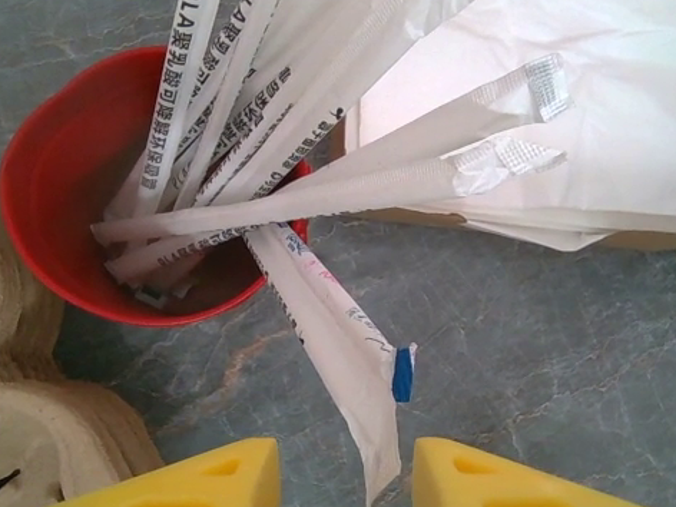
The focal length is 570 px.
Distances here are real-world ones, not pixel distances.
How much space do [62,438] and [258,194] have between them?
102 mm

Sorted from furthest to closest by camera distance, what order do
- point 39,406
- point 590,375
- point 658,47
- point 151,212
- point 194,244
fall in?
1. point 590,375
2. point 658,47
3. point 151,212
4. point 194,244
5. point 39,406

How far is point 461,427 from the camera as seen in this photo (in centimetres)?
31.1

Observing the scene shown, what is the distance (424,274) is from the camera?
1.038ft

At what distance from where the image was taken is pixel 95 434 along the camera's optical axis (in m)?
0.18

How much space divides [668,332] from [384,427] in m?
0.30

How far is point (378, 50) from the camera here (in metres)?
0.14

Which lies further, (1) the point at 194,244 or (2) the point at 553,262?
(2) the point at 553,262

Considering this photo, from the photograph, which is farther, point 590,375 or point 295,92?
point 590,375

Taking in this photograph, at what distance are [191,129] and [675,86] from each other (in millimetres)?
253

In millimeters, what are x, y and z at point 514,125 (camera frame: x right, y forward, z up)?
(41, 130, 30)

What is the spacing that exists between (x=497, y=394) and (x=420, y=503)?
9.64 inches

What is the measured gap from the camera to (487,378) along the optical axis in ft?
1.04

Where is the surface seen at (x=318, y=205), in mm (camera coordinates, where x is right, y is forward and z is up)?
(-5, 159, 14)

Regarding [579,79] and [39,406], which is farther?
[579,79]

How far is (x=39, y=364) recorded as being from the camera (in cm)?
22.2

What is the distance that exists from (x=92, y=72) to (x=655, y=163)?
26.4cm

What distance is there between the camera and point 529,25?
0.965ft

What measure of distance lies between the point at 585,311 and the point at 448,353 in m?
0.09

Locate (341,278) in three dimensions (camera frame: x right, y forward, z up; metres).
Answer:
(0.002, 0.309, -0.014)

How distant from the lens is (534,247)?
329 millimetres

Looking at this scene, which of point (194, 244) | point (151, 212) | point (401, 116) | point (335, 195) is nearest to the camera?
point (335, 195)

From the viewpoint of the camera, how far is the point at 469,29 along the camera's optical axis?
28.7 cm
